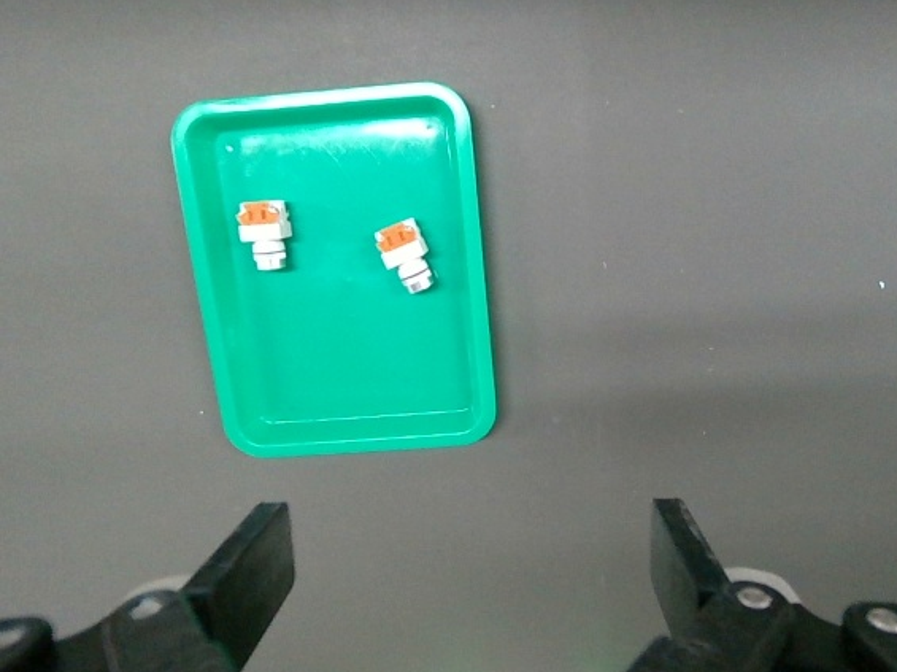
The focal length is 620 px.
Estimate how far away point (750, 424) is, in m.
0.607
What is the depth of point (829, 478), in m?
0.617
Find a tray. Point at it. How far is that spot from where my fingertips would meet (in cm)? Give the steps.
Where the fingertips would meet: pixel (474, 541), depth: about 16.4 cm
Tray: pixel (337, 361), depth: about 60.1 cm
Forward = object depth - fingertip depth = 60.1 - 16.4 = 43.7 cm
Right of the fingertips: about -16.1 cm
Down from the fingertips: about -1.1 cm
Distance = sqrt(forward^2 + right^2 + down^2) = sqrt(43.7^2 + (-16.1)^2 + (-1.1)^2) = 46.6 cm
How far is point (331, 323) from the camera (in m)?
0.594
